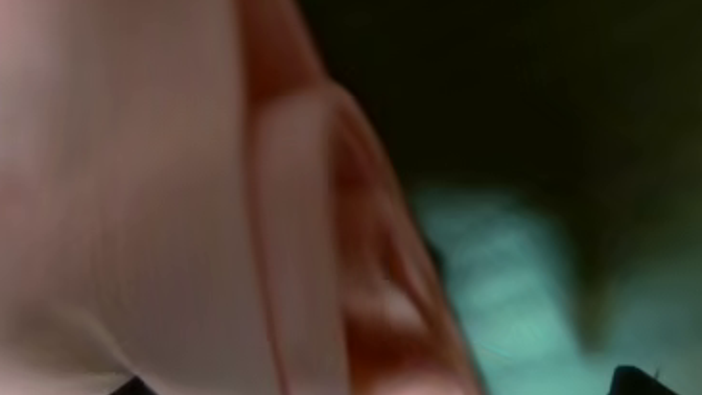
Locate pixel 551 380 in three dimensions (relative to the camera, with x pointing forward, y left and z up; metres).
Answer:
(0.103, -0.034, -0.031)

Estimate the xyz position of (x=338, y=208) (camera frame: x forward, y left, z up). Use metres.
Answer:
(0.089, 0.002, -0.002)

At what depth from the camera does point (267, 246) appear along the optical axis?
91 millimetres

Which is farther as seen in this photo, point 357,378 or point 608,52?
point 357,378

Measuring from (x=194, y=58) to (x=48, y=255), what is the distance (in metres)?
0.04

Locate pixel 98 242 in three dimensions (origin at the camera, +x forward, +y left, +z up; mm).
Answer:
(95, 38, -7)

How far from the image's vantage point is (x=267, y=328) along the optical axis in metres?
0.10

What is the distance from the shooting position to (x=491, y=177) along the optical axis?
0.09 metres

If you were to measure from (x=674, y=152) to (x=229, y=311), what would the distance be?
6.8cm

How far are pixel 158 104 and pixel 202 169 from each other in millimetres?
11

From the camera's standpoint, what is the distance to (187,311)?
0.10m

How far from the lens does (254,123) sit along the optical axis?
0.09m

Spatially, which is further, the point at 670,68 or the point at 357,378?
the point at 357,378

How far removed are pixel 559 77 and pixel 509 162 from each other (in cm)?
1.3

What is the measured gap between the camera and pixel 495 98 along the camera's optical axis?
0.08 meters

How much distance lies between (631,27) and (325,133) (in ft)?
0.14

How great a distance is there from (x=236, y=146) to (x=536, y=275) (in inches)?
1.91

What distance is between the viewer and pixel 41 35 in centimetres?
8.5

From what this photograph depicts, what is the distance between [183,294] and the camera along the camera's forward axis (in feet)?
0.31

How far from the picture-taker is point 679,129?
0.269 feet
